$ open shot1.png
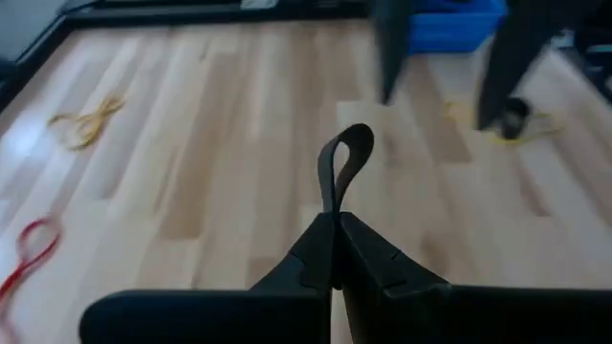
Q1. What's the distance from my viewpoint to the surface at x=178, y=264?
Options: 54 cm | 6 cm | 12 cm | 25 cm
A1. 25 cm

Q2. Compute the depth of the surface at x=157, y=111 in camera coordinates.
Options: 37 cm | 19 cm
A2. 37 cm

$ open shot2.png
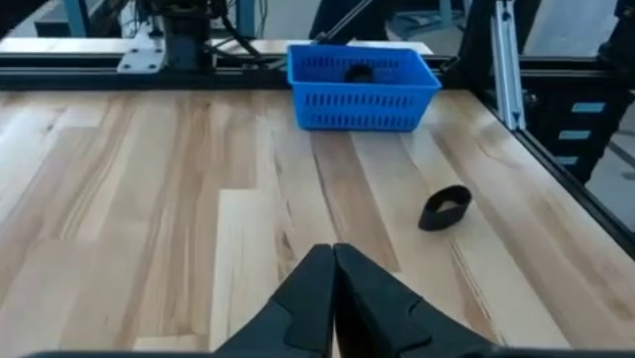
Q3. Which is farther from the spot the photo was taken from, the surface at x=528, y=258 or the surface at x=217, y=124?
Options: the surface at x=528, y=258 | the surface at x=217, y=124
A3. the surface at x=217, y=124

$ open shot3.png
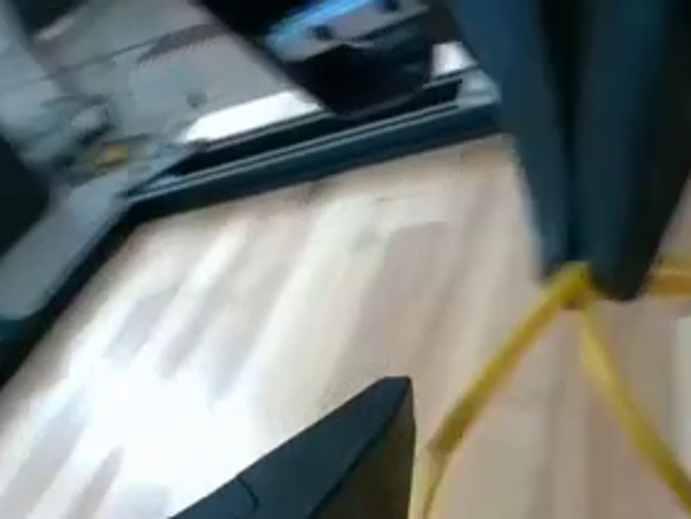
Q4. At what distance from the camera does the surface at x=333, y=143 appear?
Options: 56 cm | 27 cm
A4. 56 cm

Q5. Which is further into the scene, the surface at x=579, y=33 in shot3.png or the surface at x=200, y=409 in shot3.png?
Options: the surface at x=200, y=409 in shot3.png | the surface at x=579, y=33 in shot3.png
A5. the surface at x=200, y=409 in shot3.png

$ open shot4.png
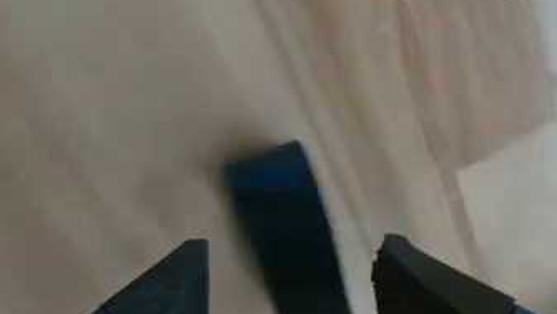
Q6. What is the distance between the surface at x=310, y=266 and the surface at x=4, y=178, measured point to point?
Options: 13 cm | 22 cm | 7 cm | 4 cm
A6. 7 cm

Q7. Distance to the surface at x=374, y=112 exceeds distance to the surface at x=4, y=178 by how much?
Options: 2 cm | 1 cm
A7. 2 cm

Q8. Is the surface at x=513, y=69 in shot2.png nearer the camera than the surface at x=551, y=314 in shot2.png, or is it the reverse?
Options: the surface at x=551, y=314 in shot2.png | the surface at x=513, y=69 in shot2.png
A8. the surface at x=551, y=314 in shot2.png

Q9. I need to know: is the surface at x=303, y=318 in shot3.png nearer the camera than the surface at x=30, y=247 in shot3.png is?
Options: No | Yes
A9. Yes

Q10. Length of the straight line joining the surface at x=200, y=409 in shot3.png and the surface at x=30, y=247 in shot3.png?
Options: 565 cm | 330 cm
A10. 330 cm

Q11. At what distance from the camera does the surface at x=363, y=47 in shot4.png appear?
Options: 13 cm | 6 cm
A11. 13 cm

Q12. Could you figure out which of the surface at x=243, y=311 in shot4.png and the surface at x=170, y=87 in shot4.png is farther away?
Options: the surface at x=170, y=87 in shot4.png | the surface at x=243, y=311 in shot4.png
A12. the surface at x=243, y=311 in shot4.png

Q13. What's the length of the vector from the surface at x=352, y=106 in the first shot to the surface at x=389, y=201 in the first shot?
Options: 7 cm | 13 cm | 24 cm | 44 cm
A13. 13 cm

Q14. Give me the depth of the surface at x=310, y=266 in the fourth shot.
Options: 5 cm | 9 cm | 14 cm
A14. 14 cm

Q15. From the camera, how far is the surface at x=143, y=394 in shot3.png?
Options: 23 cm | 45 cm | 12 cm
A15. 45 cm

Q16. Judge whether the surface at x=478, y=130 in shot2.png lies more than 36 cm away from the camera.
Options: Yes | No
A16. Yes

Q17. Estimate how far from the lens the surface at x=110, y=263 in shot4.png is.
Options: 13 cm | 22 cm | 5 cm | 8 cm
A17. 13 cm

